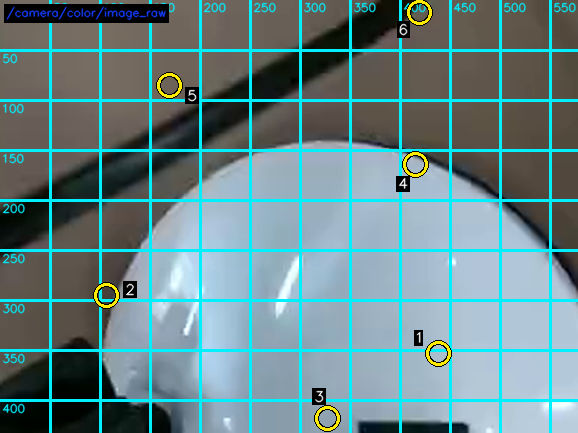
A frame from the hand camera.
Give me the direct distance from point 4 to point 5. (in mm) 83 mm.
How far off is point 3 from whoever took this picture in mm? 171 mm.
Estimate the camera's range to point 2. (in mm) 226 mm.
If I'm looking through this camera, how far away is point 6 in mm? 183 mm.
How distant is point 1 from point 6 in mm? 82 mm.
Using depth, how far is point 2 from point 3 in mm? 90 mm.
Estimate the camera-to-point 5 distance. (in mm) 218 mm.
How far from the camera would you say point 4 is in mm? 173 mm.
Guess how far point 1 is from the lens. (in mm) 163 mm.
